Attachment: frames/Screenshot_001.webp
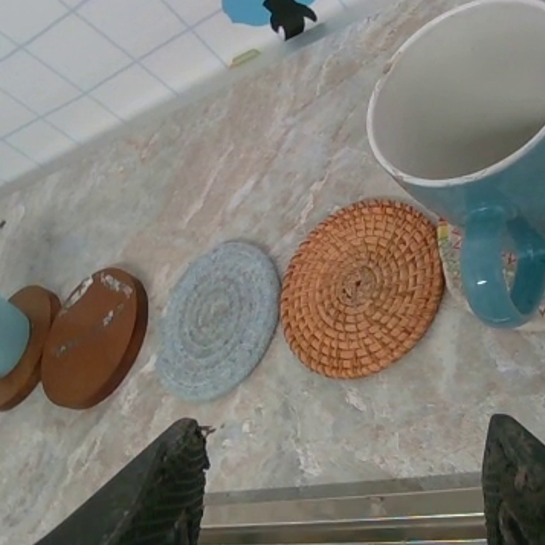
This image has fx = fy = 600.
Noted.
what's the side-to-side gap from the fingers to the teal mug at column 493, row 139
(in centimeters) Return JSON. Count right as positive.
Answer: {"right_cm": 7.1}
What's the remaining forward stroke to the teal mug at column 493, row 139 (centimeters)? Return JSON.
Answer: {"answer_cm": 19.8}
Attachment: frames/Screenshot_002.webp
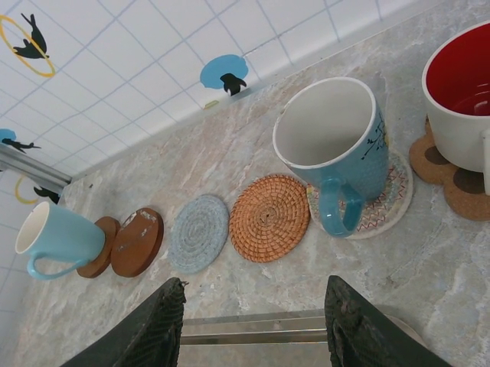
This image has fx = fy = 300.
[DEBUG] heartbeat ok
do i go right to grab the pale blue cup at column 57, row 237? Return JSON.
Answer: {"answer": false}
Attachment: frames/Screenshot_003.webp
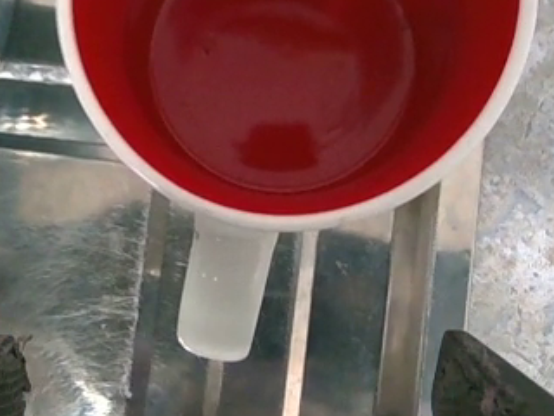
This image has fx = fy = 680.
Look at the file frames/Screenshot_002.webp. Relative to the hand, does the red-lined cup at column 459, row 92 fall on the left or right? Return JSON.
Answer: {"answer": "right"}
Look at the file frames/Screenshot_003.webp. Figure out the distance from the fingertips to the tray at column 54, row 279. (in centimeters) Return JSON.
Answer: {"answer_cm": 11.5}
